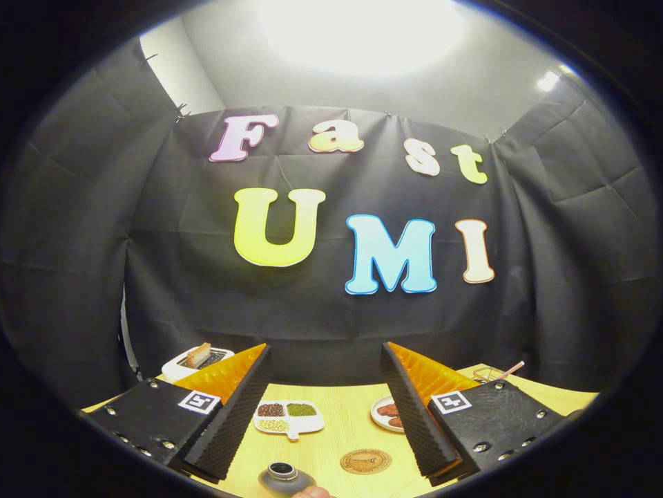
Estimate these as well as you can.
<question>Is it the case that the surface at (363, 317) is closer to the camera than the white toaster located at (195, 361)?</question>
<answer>no</answer>
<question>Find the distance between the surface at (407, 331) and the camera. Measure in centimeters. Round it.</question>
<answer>68 centimeters</answer>
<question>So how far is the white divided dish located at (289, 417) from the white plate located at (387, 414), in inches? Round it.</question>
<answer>9 inches</answer>
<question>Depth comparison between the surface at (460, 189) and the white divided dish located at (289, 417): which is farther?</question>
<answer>the surface at (460, 189)</answer>
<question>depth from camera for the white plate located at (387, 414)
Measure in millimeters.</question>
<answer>364 millimeters</answer>
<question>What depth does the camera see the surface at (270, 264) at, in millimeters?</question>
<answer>693 millimeters</answer>
